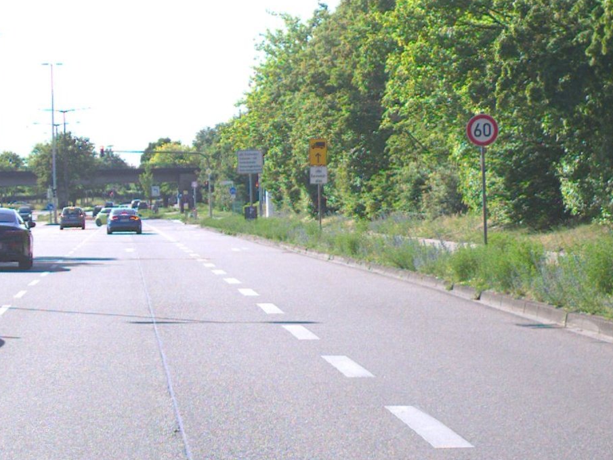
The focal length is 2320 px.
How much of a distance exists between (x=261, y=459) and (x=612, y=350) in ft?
34.4

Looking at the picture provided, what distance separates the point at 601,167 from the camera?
52.8 metres

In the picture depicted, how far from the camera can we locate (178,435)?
1504 cm

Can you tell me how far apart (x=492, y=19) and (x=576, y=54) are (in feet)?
29.3

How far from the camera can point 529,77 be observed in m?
46.1

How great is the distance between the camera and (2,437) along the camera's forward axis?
15.0 m

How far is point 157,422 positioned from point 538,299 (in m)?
17.3

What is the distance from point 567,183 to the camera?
62598 mm

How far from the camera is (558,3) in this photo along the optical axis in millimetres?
46258

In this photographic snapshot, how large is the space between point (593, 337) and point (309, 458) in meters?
12.7

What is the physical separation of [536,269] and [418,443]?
20.2 meters

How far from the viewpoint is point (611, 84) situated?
1901 inches

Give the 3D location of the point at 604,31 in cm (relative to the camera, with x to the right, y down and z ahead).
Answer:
(575, -381, 4491)

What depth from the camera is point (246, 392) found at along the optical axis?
18583 mm

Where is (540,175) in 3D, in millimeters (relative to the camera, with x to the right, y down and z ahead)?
(6173, -1431, 61574)

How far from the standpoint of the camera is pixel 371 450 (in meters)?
14.3

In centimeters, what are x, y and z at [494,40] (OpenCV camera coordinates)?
(412, -411, 5091)

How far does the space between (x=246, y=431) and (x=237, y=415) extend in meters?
1.06
